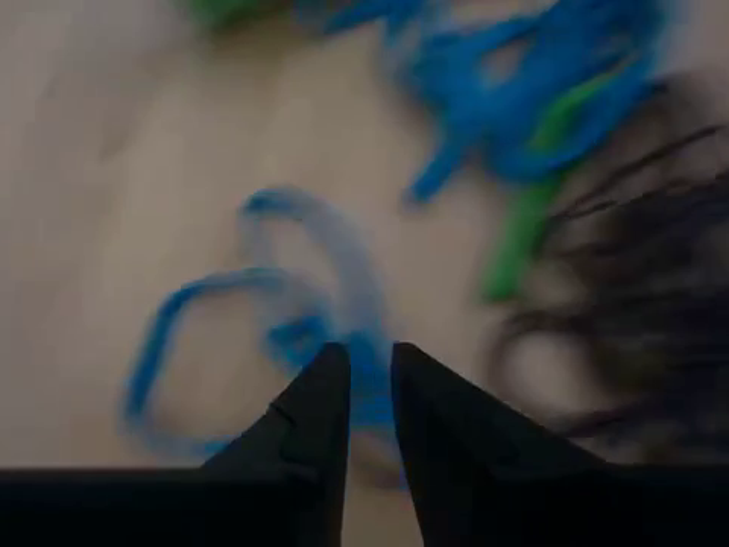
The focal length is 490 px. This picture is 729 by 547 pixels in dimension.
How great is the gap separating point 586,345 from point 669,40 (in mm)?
105

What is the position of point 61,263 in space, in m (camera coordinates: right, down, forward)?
(-0.099, -0.003, 0.152)

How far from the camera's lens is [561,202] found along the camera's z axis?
15.0 cm

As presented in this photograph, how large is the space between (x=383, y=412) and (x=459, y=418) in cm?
6.8

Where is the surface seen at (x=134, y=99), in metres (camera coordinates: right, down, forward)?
(-0.081, -0.061, 0.167)

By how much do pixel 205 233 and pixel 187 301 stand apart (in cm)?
2.3

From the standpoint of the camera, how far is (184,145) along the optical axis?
162 millimetres

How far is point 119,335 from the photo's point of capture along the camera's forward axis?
0.146 m

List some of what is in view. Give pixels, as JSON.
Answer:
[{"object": "blue band", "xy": [169, 316]}]

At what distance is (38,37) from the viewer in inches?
6.93

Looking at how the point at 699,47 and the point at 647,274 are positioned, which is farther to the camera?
the point at 699,47

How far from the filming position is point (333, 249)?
0.150 meters

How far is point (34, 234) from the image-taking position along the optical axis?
0.510ft

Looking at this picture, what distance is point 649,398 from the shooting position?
0.435 feet

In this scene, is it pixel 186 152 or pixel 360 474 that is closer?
pixel 360 474

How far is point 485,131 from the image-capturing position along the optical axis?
0.145 m

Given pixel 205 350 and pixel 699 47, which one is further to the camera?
pixel 699 47

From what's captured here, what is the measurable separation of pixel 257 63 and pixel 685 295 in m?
0.151
